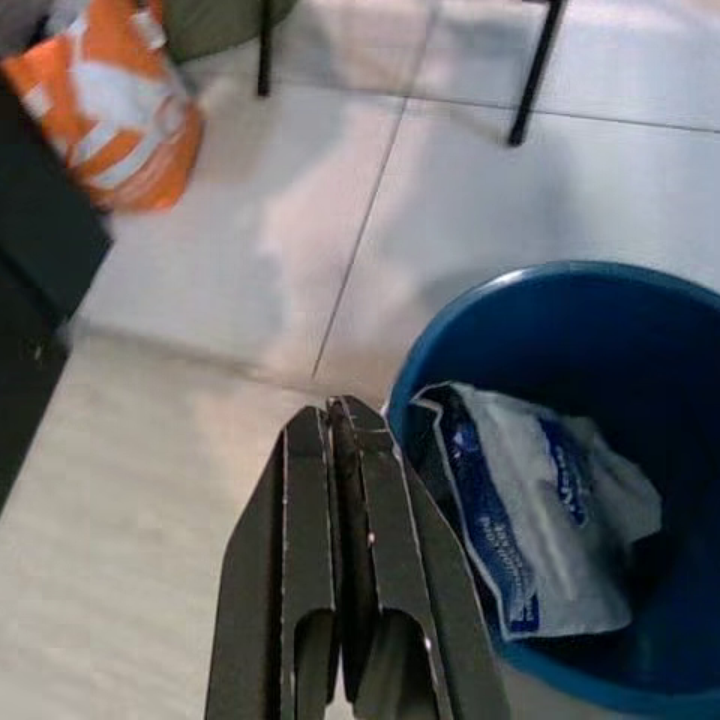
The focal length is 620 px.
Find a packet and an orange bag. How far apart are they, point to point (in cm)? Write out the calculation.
Packet: pixel (522, 501), depth ≈ 44.1 cm
Orange bag: pixel (117, 104), depth ≈ 74.3 cm
Difference in the image plane ≈ 55.9 cm
Depth difference = 74.3 - 44.1 = 30.2 cm
Total distance = √(difference in the image plane² + depth difference²) = √(55.9² + 30.2²) = 63.5 cm
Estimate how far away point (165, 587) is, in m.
0.688
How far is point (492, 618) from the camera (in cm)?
37.1
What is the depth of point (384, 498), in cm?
7.7
